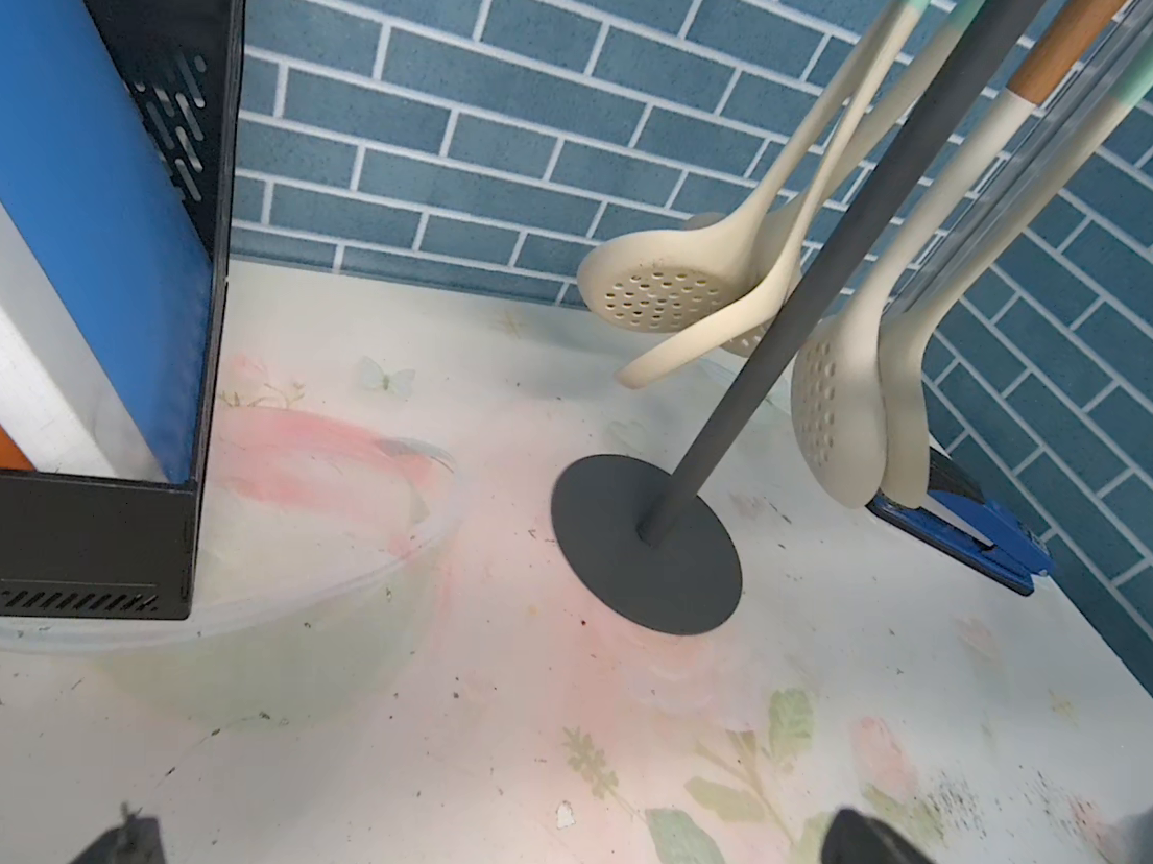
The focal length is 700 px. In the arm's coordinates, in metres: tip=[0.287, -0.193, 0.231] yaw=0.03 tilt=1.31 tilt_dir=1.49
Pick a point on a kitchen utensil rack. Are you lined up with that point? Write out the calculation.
Kitchen utensil rack: at (607, 567)
Going straight down, the gripper lands: below the image
Gap right in the image ≈ 0.161 m
Gap up in the image ≈ 0.235 m
Image right, in the arm's axes = (cos(yaw), sin(yaw)) = (cos(0.03), sin(0.03)) = (1.000, 0.030)
Image up, in the arm's axes = (-sin(yaw), cos(yaw)) = (-0.030, 1.000)
Move = gap right × image right + gap up × image up = 0.161 × (1.000, 0.030) + 0.235 × (-0.030, 1.000) = (0.154, 0.240) m
Goal = tip + move = (0.287, -0.193) + (0.154, 0.240) = (0.441, 0.047) m
Distance to move = √(0.154² + 0.240²) = 0.285 m
Lined up (within 0.02 m)? 0.285 ≥ 0.02, so no
